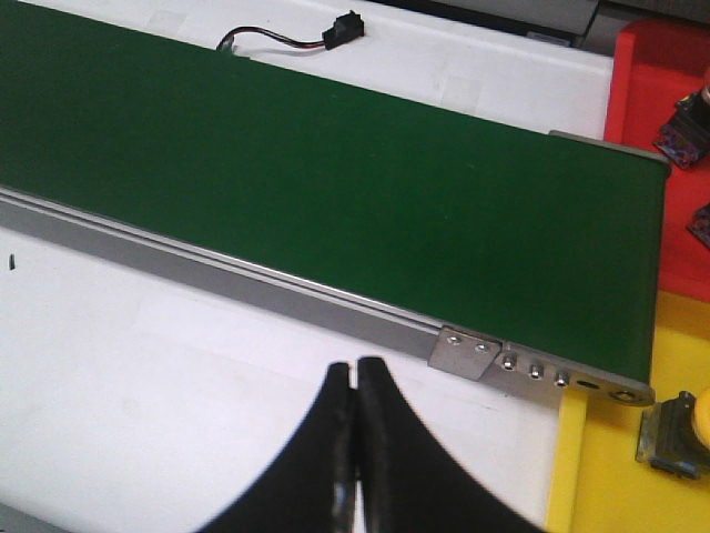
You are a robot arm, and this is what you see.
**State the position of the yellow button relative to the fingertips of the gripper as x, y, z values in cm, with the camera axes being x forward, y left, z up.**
15.4, -16.9, -4.7

